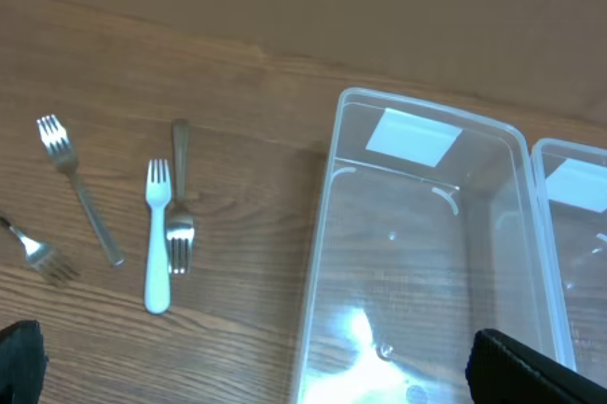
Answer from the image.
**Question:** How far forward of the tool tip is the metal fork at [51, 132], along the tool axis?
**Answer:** 369 mm

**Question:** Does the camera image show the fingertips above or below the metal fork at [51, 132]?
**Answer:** below

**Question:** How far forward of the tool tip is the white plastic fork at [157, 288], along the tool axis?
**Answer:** 241 mm

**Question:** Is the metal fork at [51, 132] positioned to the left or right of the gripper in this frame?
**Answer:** left

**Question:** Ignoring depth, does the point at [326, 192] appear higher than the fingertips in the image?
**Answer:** yes

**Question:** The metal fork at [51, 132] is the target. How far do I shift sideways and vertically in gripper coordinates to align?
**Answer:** 219 mm left, 76 mm down

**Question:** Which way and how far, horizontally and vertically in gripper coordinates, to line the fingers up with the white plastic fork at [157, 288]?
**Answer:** 91 mm left, 179 mm down

